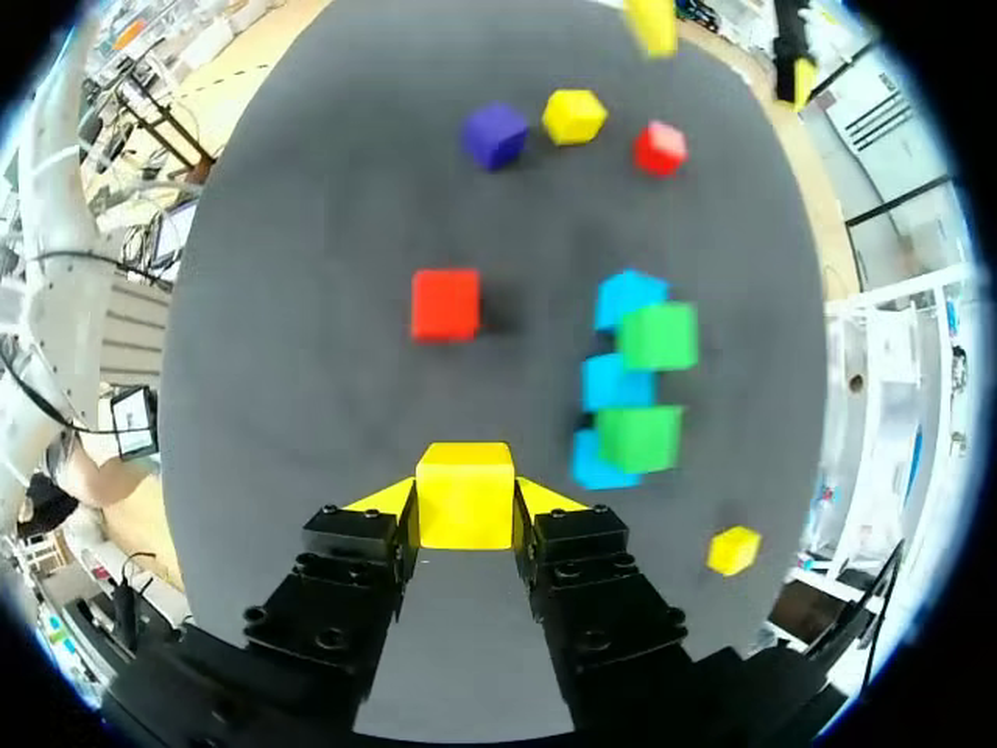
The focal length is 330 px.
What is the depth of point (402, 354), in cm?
18.5
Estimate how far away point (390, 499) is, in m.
0.084
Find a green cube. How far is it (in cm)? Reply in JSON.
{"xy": [659, 334], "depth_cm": 13.6}
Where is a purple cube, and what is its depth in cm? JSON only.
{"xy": [496, 128], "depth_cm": 16.6}
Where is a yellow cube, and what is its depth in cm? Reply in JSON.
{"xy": [572, 116], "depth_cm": 17.2}
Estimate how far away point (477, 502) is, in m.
0.093
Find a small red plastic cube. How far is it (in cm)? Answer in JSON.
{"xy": [444, 295], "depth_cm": 15.9}
